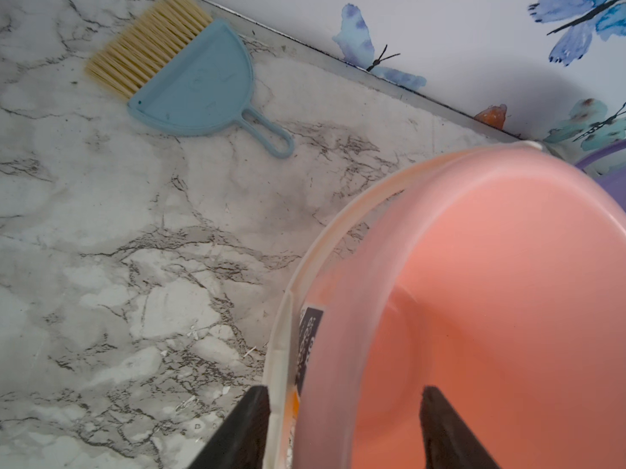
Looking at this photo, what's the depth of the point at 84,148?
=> Approx. 9.2 in.
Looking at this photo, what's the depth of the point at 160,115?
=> Approx. 9.7 in.
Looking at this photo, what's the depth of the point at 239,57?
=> Approx. 11.0 in.
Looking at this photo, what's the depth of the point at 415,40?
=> Approx. 12.1 in.
